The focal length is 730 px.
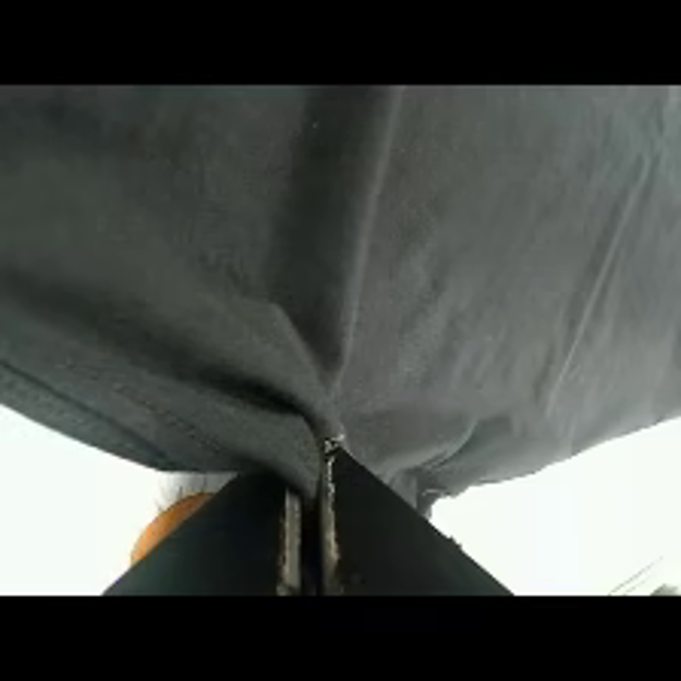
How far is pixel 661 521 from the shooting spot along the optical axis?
1.923ft

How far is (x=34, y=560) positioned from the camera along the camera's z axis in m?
0.19

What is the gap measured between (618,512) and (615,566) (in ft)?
0.23

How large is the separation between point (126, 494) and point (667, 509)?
514 mm

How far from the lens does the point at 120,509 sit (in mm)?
207

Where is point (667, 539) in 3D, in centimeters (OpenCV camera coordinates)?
(29.8, 16.0, 62.2)

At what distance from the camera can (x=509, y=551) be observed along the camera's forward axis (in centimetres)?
40.6

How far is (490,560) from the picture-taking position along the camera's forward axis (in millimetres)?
396

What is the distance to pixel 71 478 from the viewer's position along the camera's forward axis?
19.2cm

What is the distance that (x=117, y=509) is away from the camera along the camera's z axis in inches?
8.12

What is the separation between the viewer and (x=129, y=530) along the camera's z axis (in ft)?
0.70

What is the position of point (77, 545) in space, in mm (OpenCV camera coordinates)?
(-66, 54, 202)

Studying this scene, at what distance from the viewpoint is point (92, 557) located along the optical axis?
0.21 m

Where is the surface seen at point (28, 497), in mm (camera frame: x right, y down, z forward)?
(-73, 37, 186)
